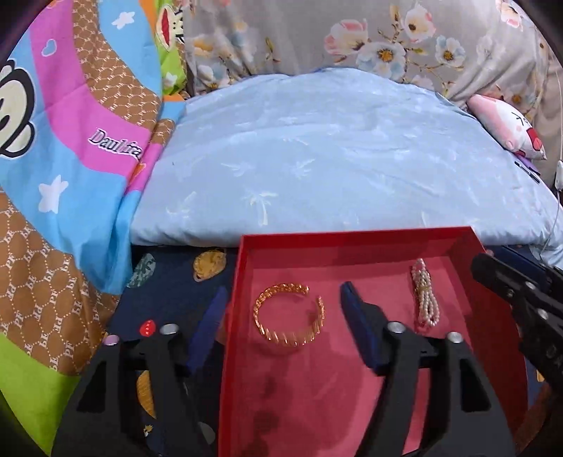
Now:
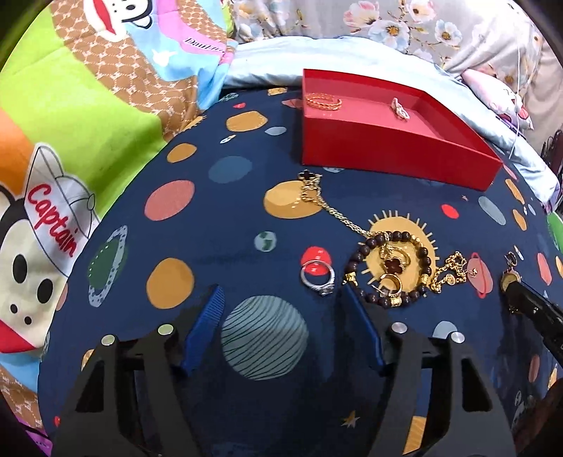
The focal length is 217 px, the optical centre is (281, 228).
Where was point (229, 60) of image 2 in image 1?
[146, 173]
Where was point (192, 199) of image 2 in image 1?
out of view
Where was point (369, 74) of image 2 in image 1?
[373, 176]
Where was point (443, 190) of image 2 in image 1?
out of view
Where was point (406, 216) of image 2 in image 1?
out of view
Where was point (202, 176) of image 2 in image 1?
out of view
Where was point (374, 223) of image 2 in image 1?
out of view
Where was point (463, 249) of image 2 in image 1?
out of view
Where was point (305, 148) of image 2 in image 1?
out of view
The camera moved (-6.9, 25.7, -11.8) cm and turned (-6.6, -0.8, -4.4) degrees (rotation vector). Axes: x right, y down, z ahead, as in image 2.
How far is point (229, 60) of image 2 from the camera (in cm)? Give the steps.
In image 1: (146, 173)
Lens distortion: too large to triangulate
Depth ~ 37.8 cm
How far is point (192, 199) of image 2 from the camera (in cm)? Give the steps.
In image 1: out of view, so can't triangulate
Depth ~ 17.1 cm
